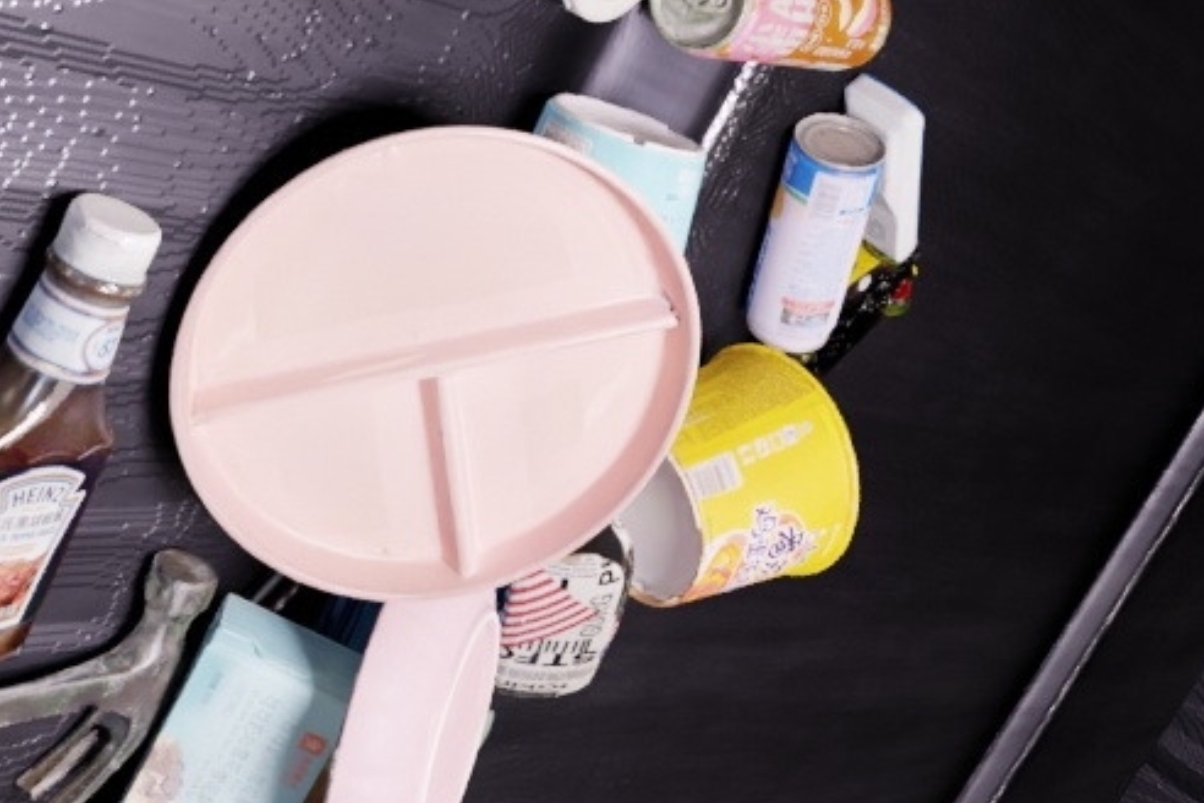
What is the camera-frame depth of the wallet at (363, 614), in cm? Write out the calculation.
Edges: (310, 622), (498, 617)
Physical size across the view ≈ 9.8 cm
Apparent size = sqrt((498 - 310)^2 + (622 - 617)^2) = 188 px
Focal length ≈ 2250 px
Distance from the camera = focal length * physical size / apparent size = 2250 * 9.8 / 188 = 117.3 cm
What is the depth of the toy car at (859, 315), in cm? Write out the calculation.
Edges: (897, 260), (815, 378)
Physical size across the view ≈ 8.8 cm
Apparent size = sqrt((897 - 815)^2 + (378 - 260)^2) = 144 px
Distance from the camera = focal length * physical size / apparent size = 2250 * 8.8 / 144 = 137.5 cm
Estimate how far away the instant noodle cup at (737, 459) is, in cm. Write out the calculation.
Edges: (735, 343), (735, 591)
Physical size across the view ≈ 13.9 cm
Apparent size = 591 - 343 = 248 px
Distance from the camera = focal length * physical size / apparent size = 2250 * 13.9 / 248 = 126.1 cm
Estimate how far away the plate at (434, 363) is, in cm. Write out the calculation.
Edges: (171, 357), (700, 357)
Physical size across the view ≈ 22.7 cm
Apparent size = 700 - 171 = 529 px
Distance from the camera = focal length * physical size / apparent size = 2250 * 22.7 / 529 = 96.6 cm
